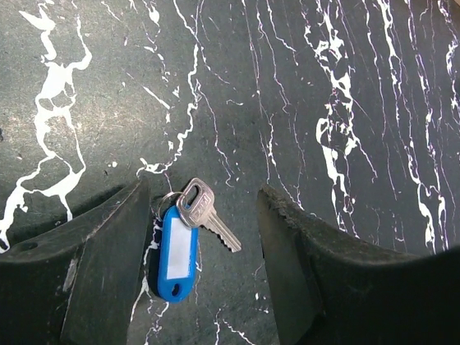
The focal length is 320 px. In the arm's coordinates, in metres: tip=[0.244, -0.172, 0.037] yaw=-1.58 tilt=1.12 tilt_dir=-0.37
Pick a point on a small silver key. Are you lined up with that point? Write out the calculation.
Small silver key: pixel (197, 215)
Spot straight below the gripper: (174, 191)
Offset right in the image ≈ 0.010 m
Offset up in the image ≈ -0.012 m
Image right, in the arm's axes = (cos(yaw), sin(yaw)) = (cos(-1.58), sin(-1.58)) = (-0.009, -1.000)
Image up, in the arm's axes = (-sin(yaw), cos(yaw)) = (1.000, -0.009)
Move = offset right * image right + offset up * image up = 0.010 * (-0.009, -1.000) + (-0.012) * (1.000, -0.009) = (-0.012, -0.010) m
Goal = tip + move = (0.244, -0.172) + (-0.012, -0.010) = (0.232, -0.182) m
Distance to move = sqrt((-0.012)^2 + (-0.010)^2) = 0.016 m
Lined up (within 0.02 m)? 0.016 < 0.02, so yes
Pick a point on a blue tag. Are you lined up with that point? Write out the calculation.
Blue tag: pixel (179, 246)
Spot straight below the gripper: (174, 191)
Offset right in the image ≈ 0.000 m
Offset up in the image ≈ -0.027 m
Image right, in the arm's axes = (cos(yaw), sin(yaw)) = (cos(-1.58), sin(-1.58)) = (-0.009, -1.000)
Image up, in the arm's axes = (-sin(yaw), cos(yaw)) = (1.000, -0.009)
Move = offset right * image right + offset up * image up = 0.000 * (-0.009, -1.000) + (-0.027) * (1.000, -0.009) = (-0.027, 0.000) m
Goal = tip + move = (0.244, -0.172) + (-0.027, 0.000) = (0.217, -0.172) m
Distance to move = sqrt((-0.027)^2 + 0.000^2) = 0.027 m
Lined up (within 0.02 m)? 0.027 >= 0.02, so no
